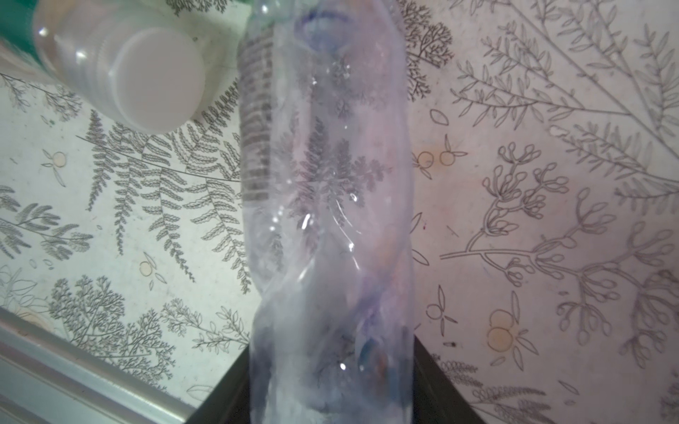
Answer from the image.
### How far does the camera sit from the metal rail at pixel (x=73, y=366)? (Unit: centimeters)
It's about 13.3 centimeters away.

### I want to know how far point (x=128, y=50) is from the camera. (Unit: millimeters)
Close to 73 millimeters.

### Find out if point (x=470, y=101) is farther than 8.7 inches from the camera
no

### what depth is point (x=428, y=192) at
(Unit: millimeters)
It's roughly 105 millimeters from the lens.

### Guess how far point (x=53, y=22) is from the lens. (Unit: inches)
2.8 inches, roughly.

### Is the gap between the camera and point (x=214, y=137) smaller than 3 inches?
no

